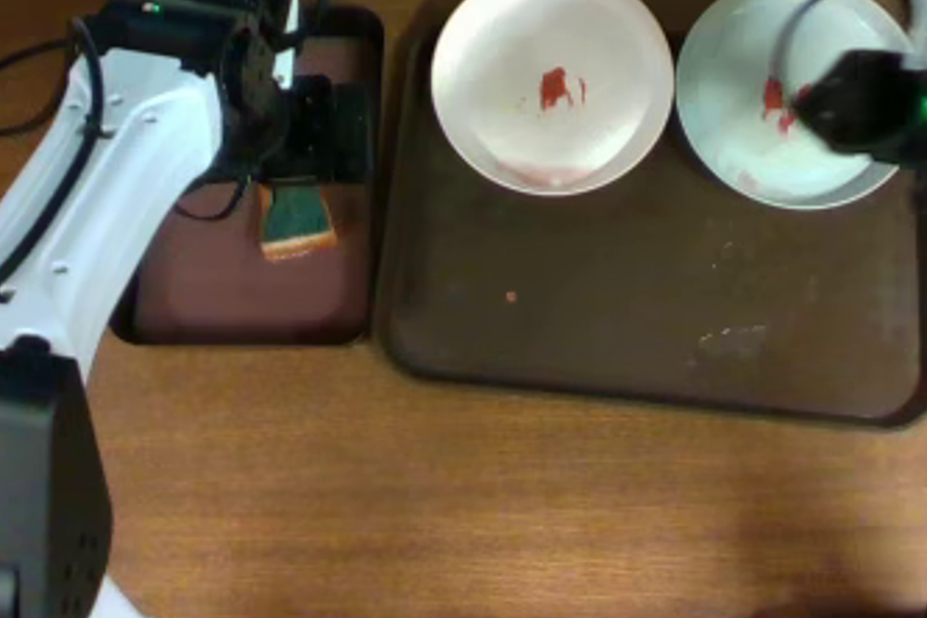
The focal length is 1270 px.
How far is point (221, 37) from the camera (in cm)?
59.7
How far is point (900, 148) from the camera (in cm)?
77.7
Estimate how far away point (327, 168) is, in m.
0.775
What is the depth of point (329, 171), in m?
0.775
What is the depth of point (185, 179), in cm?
58.6
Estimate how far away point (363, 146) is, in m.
0.799
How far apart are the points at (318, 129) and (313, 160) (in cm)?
1.9
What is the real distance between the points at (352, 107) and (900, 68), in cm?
34.1
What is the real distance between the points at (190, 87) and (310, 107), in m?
0.214
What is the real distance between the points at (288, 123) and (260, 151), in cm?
3.1
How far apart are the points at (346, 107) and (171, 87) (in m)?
0.249
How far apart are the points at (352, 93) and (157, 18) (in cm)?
22.1
